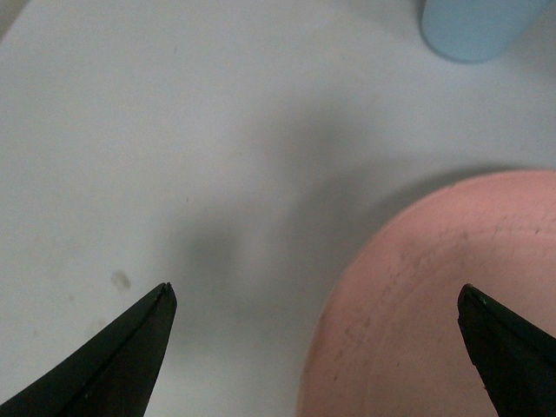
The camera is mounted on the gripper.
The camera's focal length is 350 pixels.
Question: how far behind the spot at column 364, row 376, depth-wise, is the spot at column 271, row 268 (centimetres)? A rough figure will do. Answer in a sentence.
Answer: My estimate is 3 cm.

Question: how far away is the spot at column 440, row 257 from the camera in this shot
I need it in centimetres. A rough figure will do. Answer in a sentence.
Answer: The spot at column 440, row 257 sits about 17 cm away.

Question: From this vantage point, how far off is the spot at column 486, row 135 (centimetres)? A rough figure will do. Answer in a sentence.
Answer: Its depth is about 20 cm.

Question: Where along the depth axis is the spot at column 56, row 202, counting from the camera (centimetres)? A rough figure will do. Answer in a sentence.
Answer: It's about 20 cm away.

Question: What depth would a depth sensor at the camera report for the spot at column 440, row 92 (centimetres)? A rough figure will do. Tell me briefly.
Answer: Roughly 22 cm.

